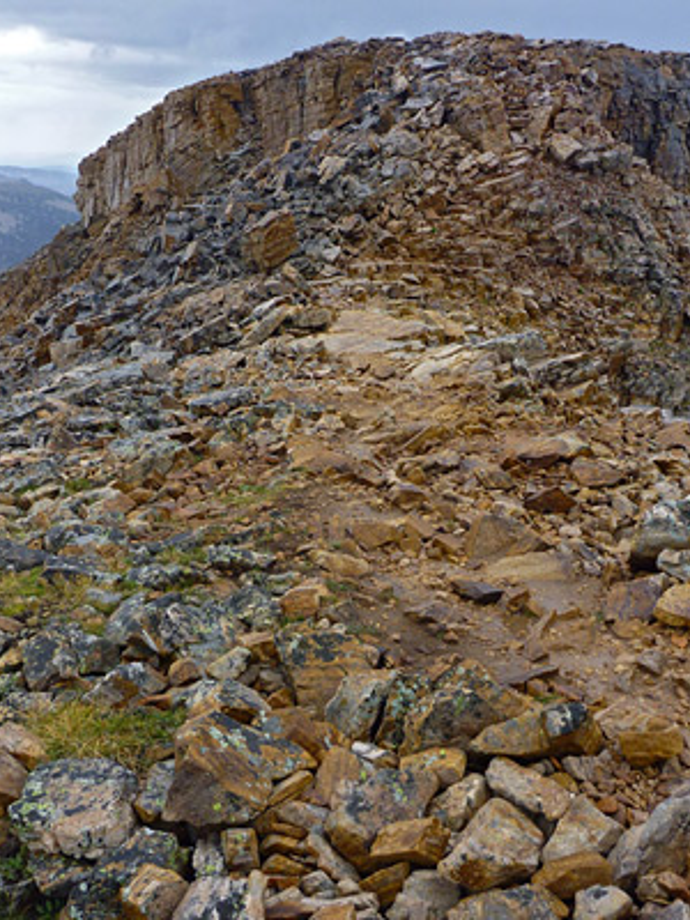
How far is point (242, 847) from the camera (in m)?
4.820
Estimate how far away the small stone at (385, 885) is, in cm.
471.5
